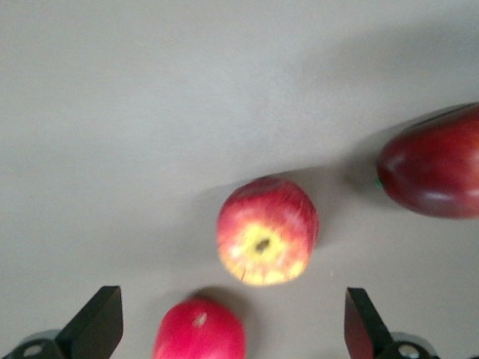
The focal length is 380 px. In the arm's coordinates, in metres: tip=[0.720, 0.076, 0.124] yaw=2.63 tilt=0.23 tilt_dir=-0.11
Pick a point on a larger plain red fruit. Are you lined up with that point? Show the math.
Larger plain red fruit: pixel (198, 348)
Spot straight below the gripper: (265, 241)
Error right in the image: about -0.051 m
Error up in the image: about -0.086 m
Image right, in the arm's axes = (cos(yaw), sin(yaw)) = (cos(2.63), sin(2.63)) = (-0.872, 0.490)
Image up, in the arm's axes = (-sin(yaw), cos(yaw)) = (-0.490, -0.872)
Move = error right * image right + error up * image up = -0.051 * (-0.872, 0.490) + (-0.086) * (-0.490, -0.872) = (0.087, 0.050) m
New position = tip + move = (0.720, 0.076) + (0.087, 0.050) = (0.807, 0.126) m
Length of the move = sqrt(0.087^2 + 0.050^2) = 0.100 m
Lined up (within 0.02 m)? 0.100 >= 0.02, so no
